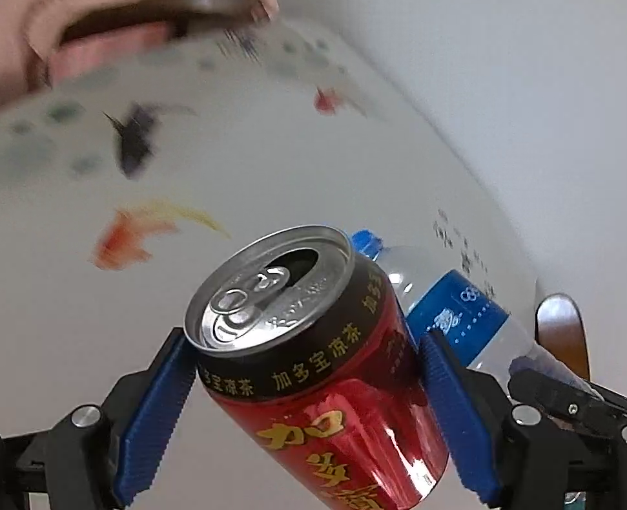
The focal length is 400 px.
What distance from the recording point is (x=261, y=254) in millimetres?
132

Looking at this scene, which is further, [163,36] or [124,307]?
[163,36]

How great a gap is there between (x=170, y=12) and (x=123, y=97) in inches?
8.44

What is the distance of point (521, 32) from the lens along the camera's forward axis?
57.9 cm

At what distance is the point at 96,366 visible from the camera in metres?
0.231

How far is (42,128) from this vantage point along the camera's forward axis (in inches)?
10.88

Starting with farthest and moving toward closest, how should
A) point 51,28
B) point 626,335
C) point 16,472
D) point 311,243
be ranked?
point 626,335 > point 51,28 > point 311,243 > point 16,472

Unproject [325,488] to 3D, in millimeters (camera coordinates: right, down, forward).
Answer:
(4, 77, 116)

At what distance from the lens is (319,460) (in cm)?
10.9

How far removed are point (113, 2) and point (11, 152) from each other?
0.266 meters

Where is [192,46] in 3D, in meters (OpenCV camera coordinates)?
(-0.159, -0.272, 0.453)

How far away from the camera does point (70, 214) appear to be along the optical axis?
0.265 meters

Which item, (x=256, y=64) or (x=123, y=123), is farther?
(x=256, y=64)

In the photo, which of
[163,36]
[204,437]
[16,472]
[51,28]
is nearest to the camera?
[16,472]

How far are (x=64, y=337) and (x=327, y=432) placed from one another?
8.26 inches

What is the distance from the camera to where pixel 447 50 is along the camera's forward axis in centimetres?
66.4

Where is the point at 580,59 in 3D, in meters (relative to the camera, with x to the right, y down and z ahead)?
(0.499, -0.357, 0.549)

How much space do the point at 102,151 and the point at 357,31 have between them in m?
0.618

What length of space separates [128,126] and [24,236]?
154mm

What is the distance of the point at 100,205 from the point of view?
0.285m

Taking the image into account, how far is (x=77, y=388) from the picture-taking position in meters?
0.216

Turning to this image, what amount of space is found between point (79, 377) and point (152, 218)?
0.477 ft

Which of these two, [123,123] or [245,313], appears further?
[123,123]
